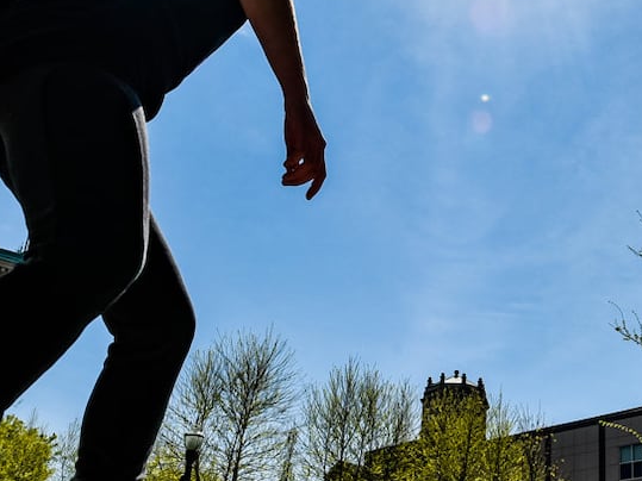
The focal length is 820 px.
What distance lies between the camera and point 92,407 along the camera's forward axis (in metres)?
2.13

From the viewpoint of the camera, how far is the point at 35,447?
4051 cm

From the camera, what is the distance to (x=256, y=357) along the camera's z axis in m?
34.9

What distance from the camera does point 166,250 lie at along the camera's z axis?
2275 mm
